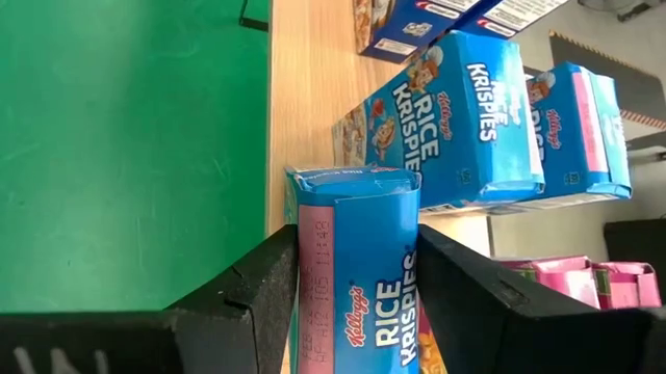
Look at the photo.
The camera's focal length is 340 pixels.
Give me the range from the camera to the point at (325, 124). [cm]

Approximately 24.9 centimetres.

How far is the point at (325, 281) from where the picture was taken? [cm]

Approximately 9.3 centimetres.

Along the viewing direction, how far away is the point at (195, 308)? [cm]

Approximately 5.8 centimetres.

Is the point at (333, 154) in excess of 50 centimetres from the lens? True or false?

False.

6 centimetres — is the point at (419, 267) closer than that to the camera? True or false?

False.

